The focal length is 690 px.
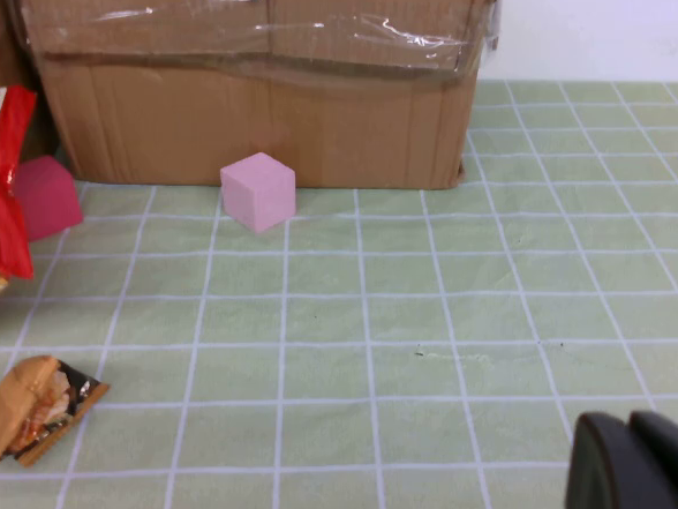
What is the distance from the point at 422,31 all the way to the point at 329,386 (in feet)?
0.65

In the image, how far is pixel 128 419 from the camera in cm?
31.9

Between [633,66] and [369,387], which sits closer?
[369,387]

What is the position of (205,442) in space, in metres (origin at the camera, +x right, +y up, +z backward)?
(-0.060, -0.085, -0.312)

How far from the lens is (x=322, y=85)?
1.333ft

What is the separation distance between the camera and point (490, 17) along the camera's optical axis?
1.241ft

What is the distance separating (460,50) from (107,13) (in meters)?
0.19

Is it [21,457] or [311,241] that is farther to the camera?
[311,241]

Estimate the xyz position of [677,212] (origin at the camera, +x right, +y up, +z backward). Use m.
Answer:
(0.221, 0.027, -0.459)

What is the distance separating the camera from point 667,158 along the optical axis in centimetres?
50.7

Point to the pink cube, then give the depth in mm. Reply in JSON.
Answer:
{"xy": [258, 192], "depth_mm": 407}

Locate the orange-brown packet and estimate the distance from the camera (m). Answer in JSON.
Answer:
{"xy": [36, 405], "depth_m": 0.304}

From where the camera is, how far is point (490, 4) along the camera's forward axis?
0.37m

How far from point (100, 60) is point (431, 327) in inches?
9.33

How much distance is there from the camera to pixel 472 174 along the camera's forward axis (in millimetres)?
480

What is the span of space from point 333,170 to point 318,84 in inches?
2.44

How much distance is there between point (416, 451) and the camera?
31.2cm

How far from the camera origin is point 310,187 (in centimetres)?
45.8

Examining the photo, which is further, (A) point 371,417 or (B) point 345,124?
(B) point 345,124
